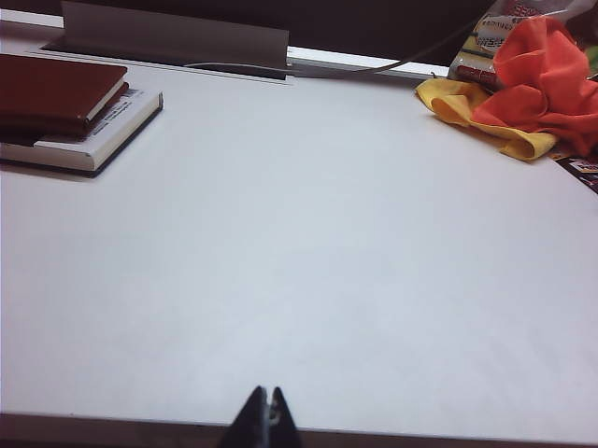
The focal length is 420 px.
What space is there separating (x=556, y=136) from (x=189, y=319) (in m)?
0.532

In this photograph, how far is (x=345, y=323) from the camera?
0.904ft

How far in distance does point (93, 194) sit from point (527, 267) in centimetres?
36.3

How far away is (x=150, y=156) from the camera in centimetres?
42.0

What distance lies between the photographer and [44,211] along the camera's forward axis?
1.081ft

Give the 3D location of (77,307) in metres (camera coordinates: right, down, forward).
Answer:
(-0.138, 0.051, 0.259)

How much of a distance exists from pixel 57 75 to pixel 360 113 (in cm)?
36.7

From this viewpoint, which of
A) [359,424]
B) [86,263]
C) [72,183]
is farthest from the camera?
[72,183]

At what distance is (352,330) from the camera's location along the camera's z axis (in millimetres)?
272

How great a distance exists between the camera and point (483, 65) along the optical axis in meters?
0.634

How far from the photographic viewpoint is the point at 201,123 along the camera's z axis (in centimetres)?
49.8

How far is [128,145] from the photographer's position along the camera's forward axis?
433 mm

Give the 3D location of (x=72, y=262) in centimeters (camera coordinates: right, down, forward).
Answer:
(-15.7, 2.7, 28.9)

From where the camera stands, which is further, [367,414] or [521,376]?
[521,376]

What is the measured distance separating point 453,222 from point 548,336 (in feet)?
0.432

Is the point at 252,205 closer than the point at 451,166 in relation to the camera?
Yes

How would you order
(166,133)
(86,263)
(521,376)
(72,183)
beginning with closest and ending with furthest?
(521,376)
(86,263)
(72,183)
(166,133)

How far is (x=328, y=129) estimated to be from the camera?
533 millimetres

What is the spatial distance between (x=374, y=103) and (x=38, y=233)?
1.572ft

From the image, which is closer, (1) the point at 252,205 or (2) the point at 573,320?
(2) the point at 573,320

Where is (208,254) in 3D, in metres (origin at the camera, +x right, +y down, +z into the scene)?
(-0.070, 0.023, 0.313)

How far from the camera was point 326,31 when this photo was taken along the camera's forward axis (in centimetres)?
73.6

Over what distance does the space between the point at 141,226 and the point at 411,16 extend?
0.611m
